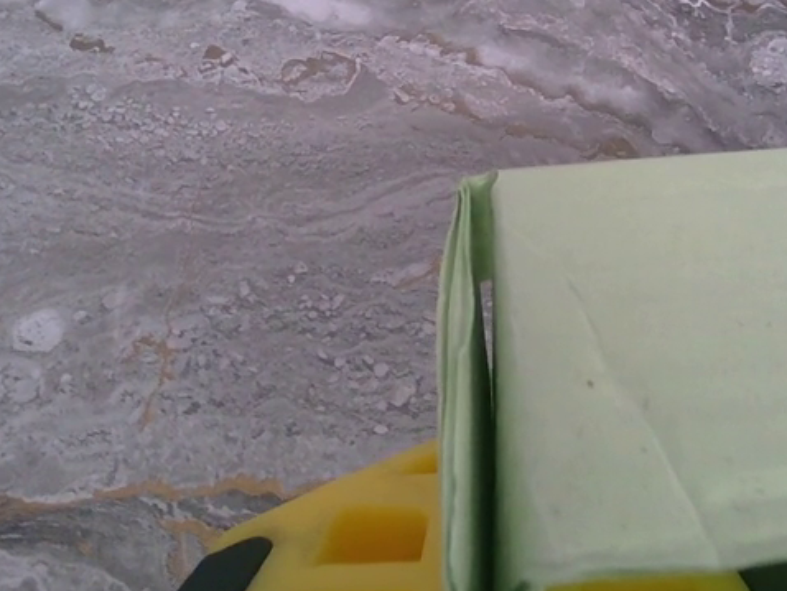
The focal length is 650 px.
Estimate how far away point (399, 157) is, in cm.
17.5
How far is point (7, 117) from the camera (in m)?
0.17
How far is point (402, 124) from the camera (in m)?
0.18
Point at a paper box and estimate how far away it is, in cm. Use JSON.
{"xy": [741, 369], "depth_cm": 4.9}
